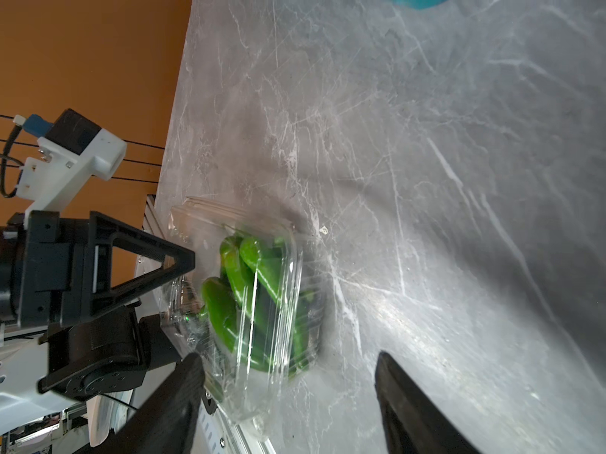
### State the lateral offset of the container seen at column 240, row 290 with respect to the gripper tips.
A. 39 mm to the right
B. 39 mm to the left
B.

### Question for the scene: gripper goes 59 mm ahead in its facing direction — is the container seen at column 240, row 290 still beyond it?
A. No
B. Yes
B.

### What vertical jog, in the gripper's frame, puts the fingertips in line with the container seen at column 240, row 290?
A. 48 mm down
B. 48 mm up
A.

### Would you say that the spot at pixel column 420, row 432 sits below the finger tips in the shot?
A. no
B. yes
B.

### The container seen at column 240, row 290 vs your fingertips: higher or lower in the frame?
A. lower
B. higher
B.

